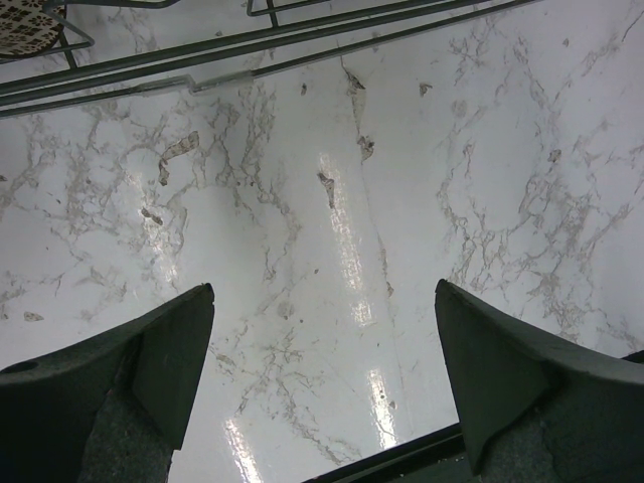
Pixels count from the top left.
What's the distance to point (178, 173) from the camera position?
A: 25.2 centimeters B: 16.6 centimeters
A
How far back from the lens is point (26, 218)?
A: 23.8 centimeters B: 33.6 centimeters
A
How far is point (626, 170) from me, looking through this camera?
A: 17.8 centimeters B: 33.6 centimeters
B
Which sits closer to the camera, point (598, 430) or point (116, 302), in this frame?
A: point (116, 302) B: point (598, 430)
B
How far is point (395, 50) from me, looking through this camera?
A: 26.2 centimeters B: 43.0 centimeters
A
